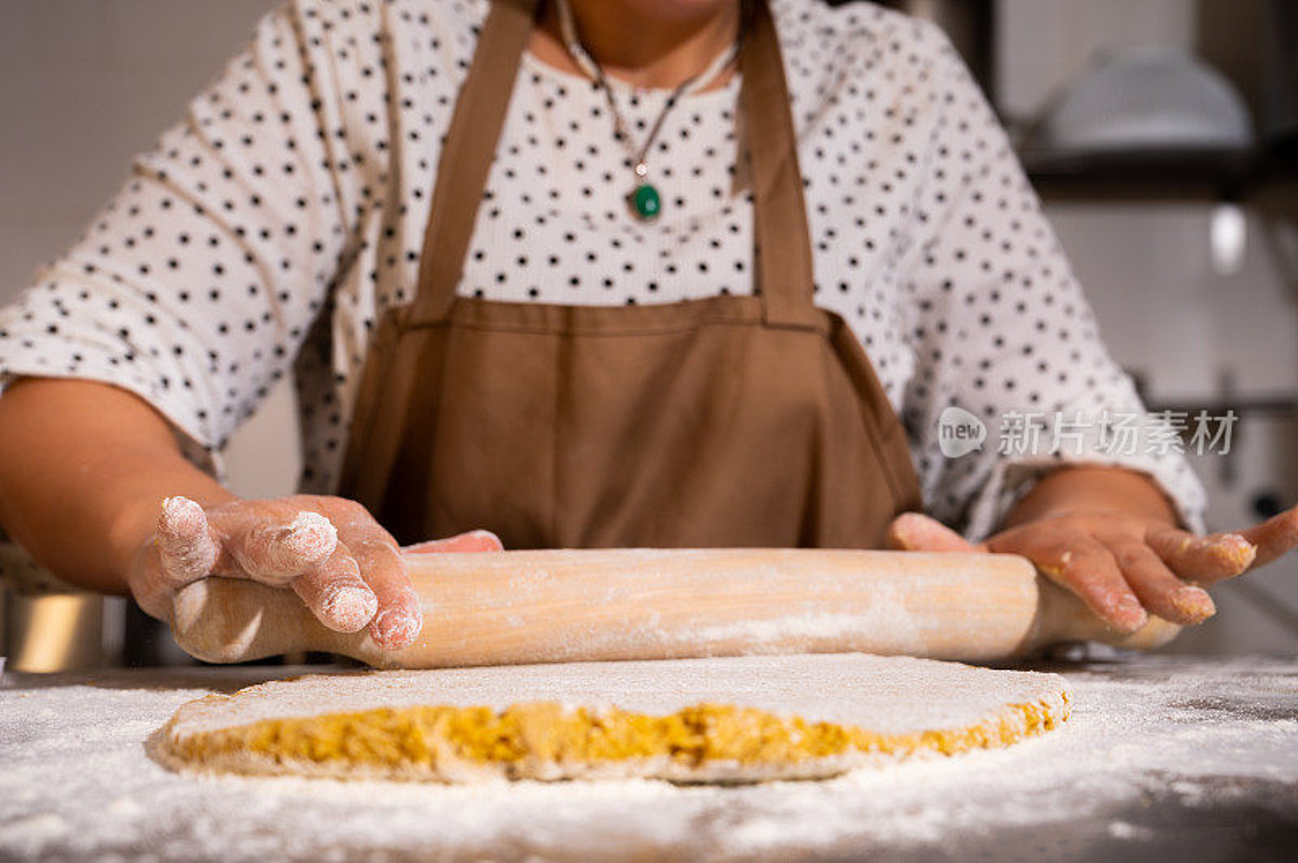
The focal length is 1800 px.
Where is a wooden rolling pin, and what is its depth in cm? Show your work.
Pixel: (675, 605)
Edges: (172, 622), (1162, 622)
Size in pixels = 1162 − 172 = 990 px
Real size ≈ 44.7 cm
Distance from the camera = focal length × real size ÷ size in pixels = 1800 × 44.7 ÷ 990 = 81.3 cm
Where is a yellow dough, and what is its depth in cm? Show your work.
Pixel: (615, 719)
Edges: (161, 732), (1063, 706)
Size in pixels = √((1063 − 161)² + (732 − 706)²) = 902 px
Real size ≈ 32.4 cm
Distance from the camera = focal length × real size ÷ size in pixels = 1800 × 32.4 ÷ 902 = 64.7 cm
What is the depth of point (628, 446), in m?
1.02
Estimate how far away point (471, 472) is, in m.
1.00
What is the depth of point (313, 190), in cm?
102.9
